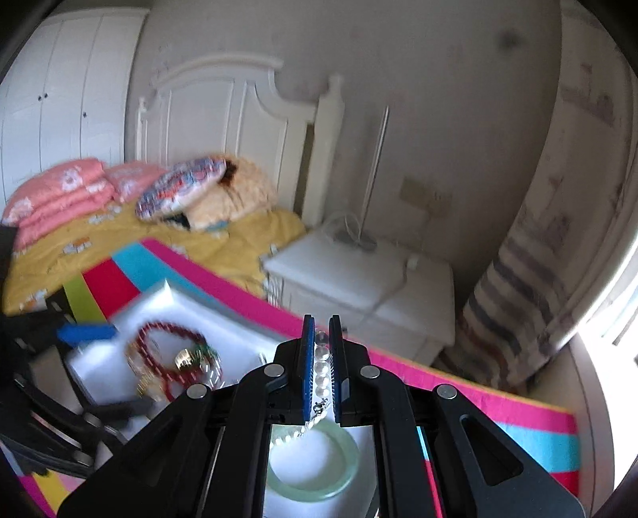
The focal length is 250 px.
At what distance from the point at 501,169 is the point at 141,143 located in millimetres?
2105

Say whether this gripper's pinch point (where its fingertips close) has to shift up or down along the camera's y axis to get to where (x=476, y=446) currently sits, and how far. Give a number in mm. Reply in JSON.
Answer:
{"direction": "down", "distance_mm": 17}

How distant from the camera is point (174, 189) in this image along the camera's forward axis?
64.4cm

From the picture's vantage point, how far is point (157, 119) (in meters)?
1.112

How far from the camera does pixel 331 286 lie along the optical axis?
60.6cm

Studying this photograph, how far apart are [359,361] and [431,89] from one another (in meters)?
0.872

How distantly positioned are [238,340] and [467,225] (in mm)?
813

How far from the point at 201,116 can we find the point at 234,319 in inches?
47.03

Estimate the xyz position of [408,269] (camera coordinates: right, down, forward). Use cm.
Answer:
(26.5, 1.9, 71.8)

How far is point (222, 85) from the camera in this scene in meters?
0.849

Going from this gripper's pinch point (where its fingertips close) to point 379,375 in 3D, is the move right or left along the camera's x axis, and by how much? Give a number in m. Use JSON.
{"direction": "right", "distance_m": 0.019}

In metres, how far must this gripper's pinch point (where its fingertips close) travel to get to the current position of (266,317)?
0.172

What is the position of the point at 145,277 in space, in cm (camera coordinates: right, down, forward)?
(-26.1, 2.1, 29.7)

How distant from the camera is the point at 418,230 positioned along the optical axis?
32.80 inches

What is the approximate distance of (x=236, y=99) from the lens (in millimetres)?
857

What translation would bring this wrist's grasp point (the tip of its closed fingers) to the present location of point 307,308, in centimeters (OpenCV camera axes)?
(-3.8, 8.4, 52.1)

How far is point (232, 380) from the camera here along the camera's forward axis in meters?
0.202

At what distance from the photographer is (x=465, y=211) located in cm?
73.0

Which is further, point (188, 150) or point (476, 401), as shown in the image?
point (188, 150)

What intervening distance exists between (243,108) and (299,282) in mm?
803

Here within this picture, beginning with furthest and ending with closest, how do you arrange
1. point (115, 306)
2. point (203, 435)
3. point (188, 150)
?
point (188, 150) > point (115, 306) > point (203, 435)

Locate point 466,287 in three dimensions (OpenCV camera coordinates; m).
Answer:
(0.558, 0.094, 0.826)

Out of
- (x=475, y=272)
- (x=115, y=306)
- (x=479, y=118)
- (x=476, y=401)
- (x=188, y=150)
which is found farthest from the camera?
(x=188, y=150)

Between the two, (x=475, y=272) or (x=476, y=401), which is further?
(x=475, y=272)

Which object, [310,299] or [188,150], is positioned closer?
[310,299]

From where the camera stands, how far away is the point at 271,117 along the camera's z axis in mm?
835

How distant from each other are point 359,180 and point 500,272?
0.572 metres
